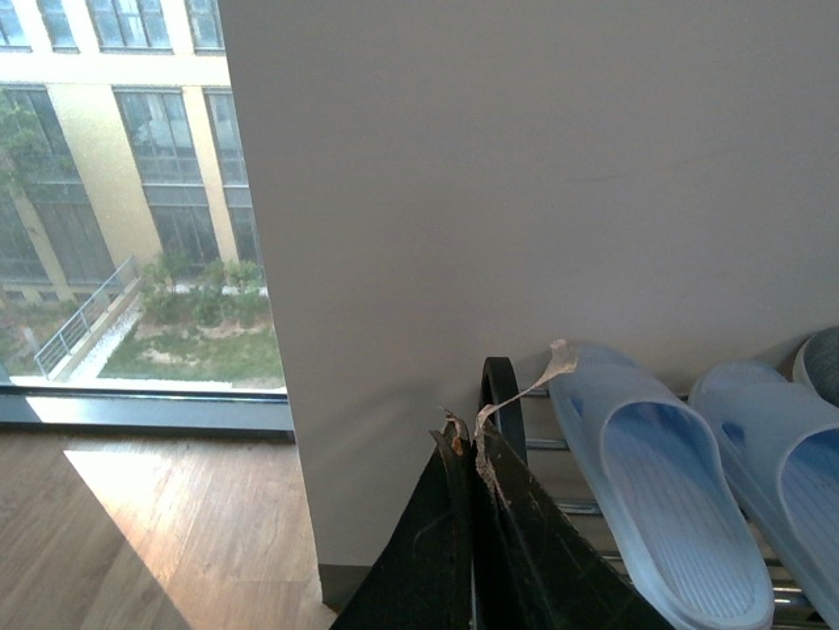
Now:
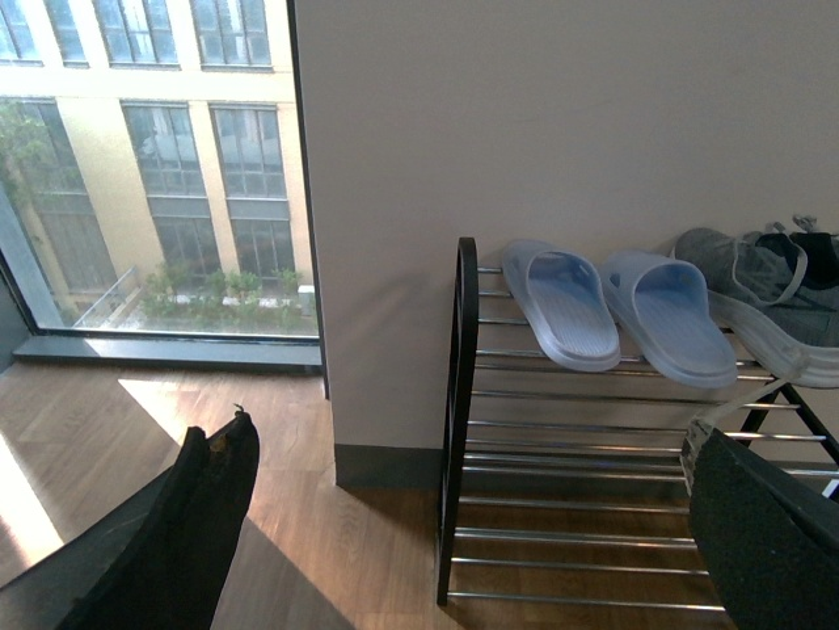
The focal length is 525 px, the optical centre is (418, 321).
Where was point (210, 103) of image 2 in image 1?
[204, 88]
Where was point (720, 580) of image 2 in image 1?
on the gripper
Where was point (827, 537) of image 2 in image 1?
on the gripper
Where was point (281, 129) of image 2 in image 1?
hidden
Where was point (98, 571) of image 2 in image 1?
on the gripper
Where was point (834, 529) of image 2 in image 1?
on the gripper
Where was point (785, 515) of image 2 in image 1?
on the gripper
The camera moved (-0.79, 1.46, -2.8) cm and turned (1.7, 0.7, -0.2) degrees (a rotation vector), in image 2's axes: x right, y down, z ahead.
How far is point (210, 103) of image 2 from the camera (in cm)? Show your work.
In image 1: (204, 88)
Lens distortion: small
Without the rotation = (204, 88) rotated by (-1.7, -0.7, 0.2) degrees = (200, 105)
Disparity in x = 200 − 210 = -10 px
Pixels from centre = 200 − 418 = -218 px
Depth = (focal length × move right − pixels from centre × move ahead) / disparity = (525 × (-0.79) − (-218) × (-2.8)) / (-10) = (-414.75 − 610.4) / (-10) = -1025.15 / (-10) = 102.5 cm
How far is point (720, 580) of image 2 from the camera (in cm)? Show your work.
In image 1: it moves with the camera, so can't triangulate
Depth by eye ≈ 8.8 cm
